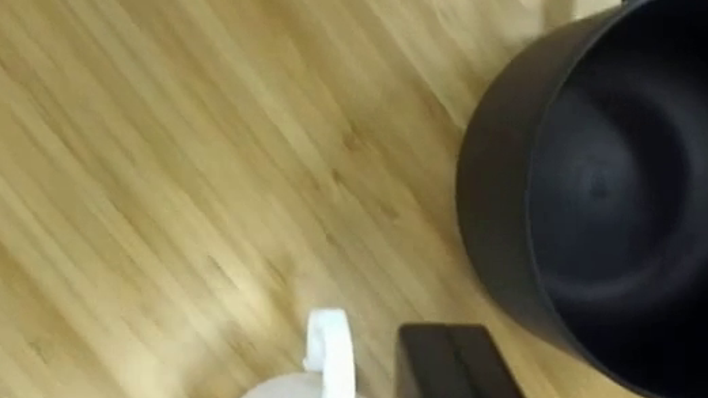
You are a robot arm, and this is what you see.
Question: For my depth test, please say which of pixel (510, 276) and pixel (415, 144) is the farther object.
[A] pixel (415, 144)
[B] pixel (510, 276)
Answer: [A] pixel (415, 144)

Question: What's the camera's distance to pixel (479, 370)?
[A] 0.051m
[B] 0.087m
[C] 0.256m
[D] 0.149m
Answer: [D] 0.149m

Question: For my depth test, please say which of pixel (416, 310) and pixel (519, 146) is the farther object.
[A] pixel (519, 146)
[B] pixel (416, 310)
Answer: [B] pixel (416, 310)

Question: depth from camera for pixel (231, 371)
[A] 0.357m
[B] 0.212m
[C] 0.126m
Answer: [A] 0.357m

Question: Are the camera and pixel (110, 118) separated by more than 0.16m?
[A] Yes
[B] No
Answer: [A] Yes

Question: How far does pixel (231, 371) sit from pixel (416, 310)?
[A] 0.072m
[B] 0.238m
[C] 0.040m
[D] 0.131m
Answer: [A] 0.072m

